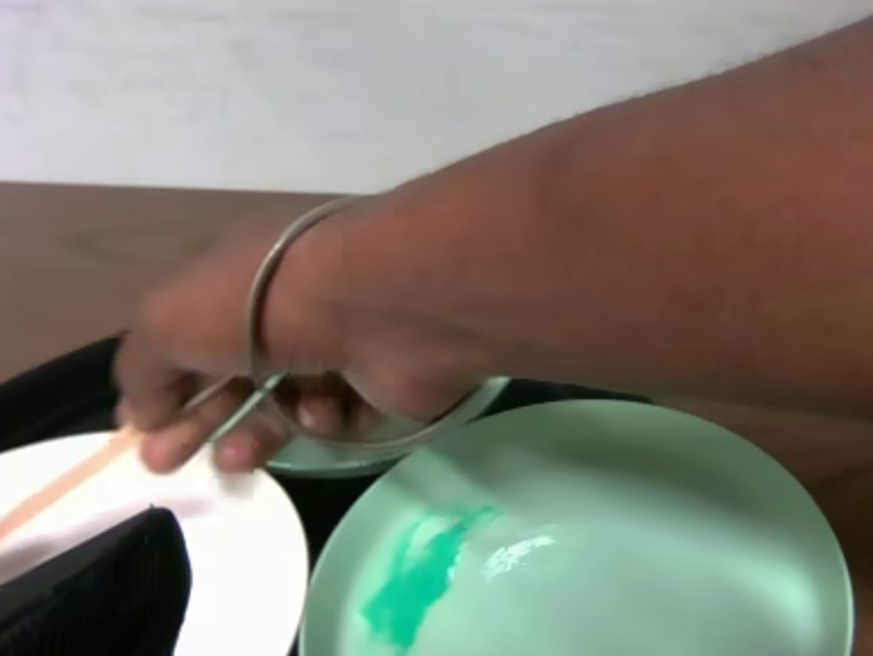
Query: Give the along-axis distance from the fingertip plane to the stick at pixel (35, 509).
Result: about 0.160 meters
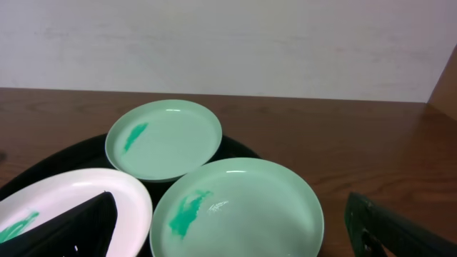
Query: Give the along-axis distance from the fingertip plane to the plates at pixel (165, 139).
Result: about 0.274 meters
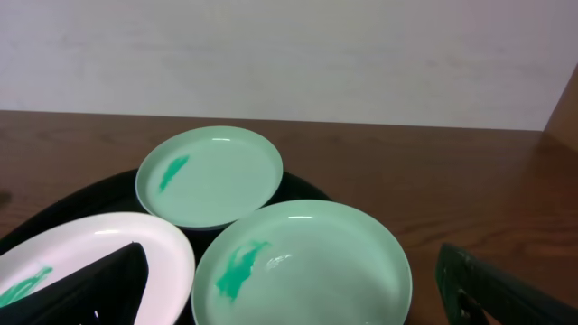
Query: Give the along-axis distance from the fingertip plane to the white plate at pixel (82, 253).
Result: about 0.152 meters
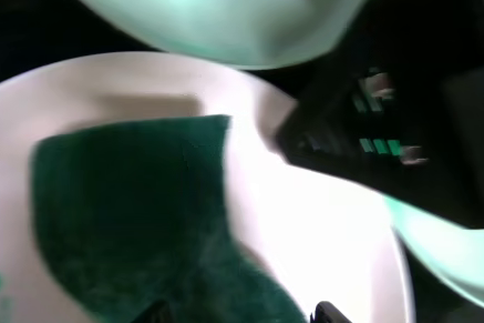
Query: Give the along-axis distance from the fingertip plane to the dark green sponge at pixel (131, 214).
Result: about 0.037 meters
